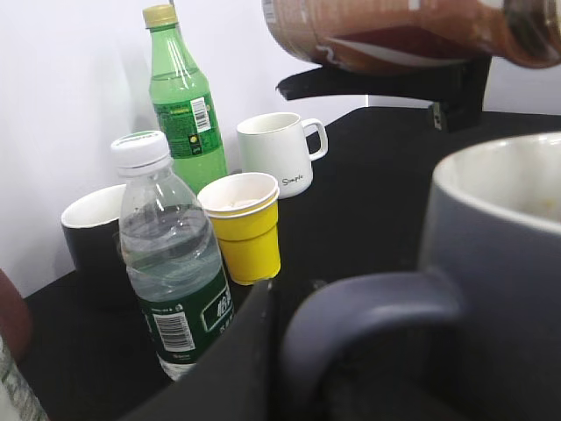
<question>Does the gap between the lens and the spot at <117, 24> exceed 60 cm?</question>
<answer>no</answer>
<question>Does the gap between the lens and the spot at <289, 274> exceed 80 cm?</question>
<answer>no</answer>
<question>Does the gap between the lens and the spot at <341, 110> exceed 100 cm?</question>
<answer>no</answer>
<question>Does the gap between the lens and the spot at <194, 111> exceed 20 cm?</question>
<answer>yes</answer>
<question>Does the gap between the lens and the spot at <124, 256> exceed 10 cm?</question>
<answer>yes</answer>
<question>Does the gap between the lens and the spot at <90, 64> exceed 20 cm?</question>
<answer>yes</answer>
